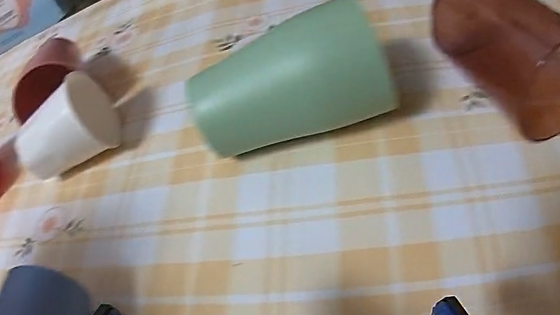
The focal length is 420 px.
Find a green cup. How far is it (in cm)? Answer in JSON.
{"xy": [316, 73], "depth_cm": 19.9}
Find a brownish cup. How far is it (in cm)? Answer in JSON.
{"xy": [54, 60], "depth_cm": 28.6}
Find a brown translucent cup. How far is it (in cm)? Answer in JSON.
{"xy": [525, 54], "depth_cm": 16.2}
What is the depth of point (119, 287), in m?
0.228
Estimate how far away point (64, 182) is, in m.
0.297
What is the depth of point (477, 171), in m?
0.203
